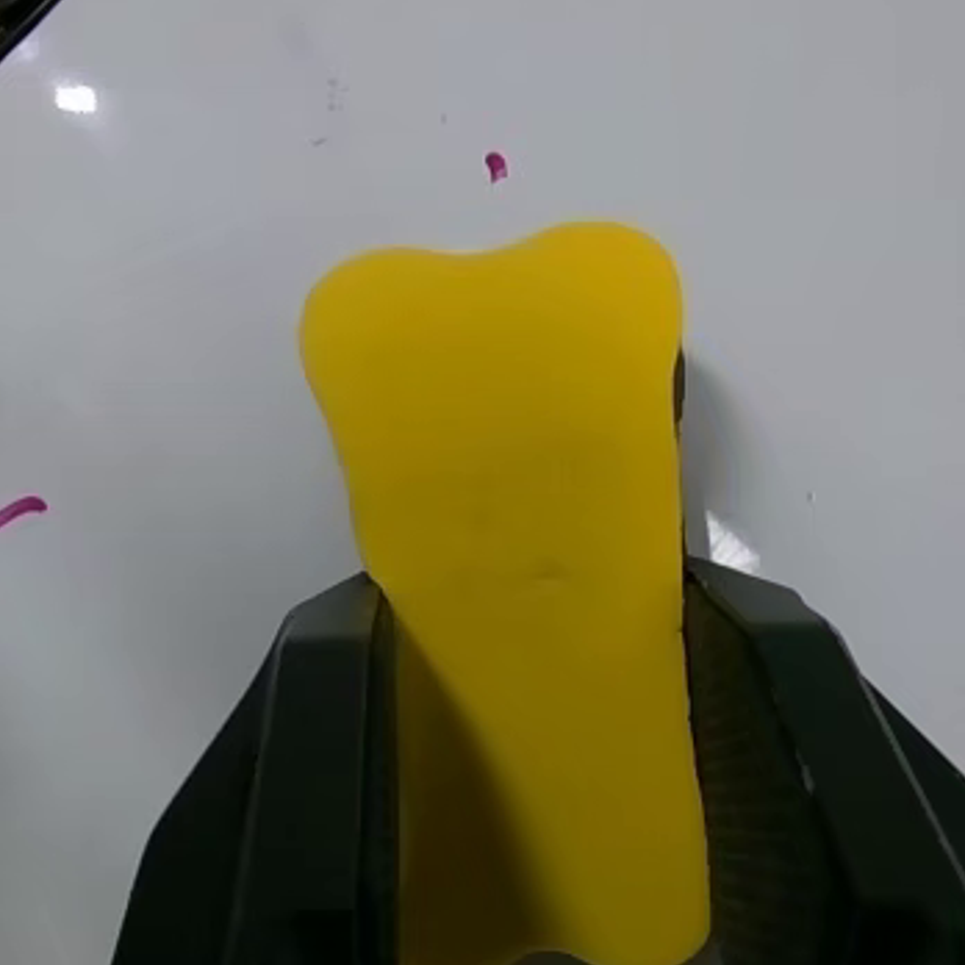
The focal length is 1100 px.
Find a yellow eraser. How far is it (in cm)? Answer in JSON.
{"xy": [508, 483], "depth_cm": 9.4}
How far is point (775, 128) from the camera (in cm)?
12.8
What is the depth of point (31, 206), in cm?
15.8
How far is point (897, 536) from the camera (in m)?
0.113
